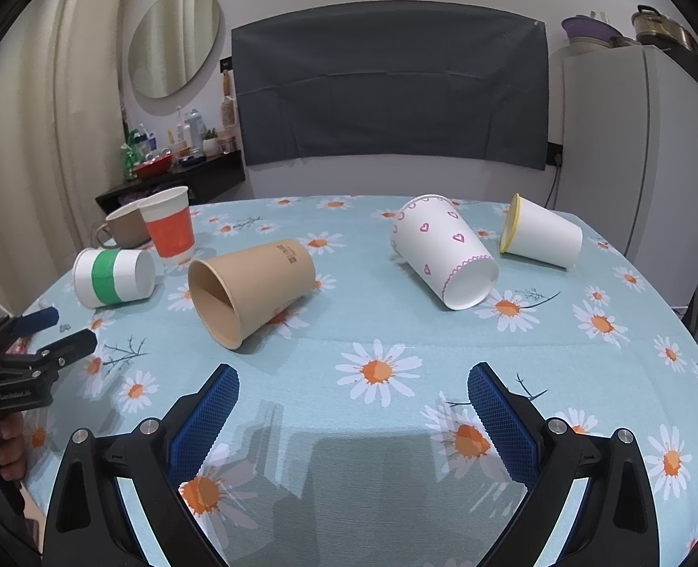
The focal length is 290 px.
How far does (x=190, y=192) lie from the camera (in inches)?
32.86

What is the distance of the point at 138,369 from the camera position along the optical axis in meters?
0.18

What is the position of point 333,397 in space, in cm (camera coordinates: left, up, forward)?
(1.0, -7.0, 16.5)

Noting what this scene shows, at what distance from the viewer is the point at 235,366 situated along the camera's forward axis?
0.19m

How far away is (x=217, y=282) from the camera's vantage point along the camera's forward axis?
21.8 centimetres

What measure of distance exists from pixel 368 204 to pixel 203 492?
450 millimetres

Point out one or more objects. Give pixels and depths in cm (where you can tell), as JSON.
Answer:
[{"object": "green band", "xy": [107, 279]}, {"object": "brown cup", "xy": [253, 293], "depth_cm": 18.2}]

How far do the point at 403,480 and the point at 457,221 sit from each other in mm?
201

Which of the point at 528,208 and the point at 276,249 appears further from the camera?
the point at 528,208

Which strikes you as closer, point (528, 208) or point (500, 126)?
point (528, 208)

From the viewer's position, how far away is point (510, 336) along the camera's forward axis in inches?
7.70

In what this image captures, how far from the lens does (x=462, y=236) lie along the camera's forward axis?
21.2 cm

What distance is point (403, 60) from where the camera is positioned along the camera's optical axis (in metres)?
0.73

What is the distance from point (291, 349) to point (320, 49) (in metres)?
1.03

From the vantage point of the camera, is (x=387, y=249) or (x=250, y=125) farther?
(x=250, y=125)

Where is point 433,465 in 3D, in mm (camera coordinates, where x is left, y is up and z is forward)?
(-44, -95, 122)

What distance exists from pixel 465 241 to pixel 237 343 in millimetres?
185

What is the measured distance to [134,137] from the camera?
0.93 m
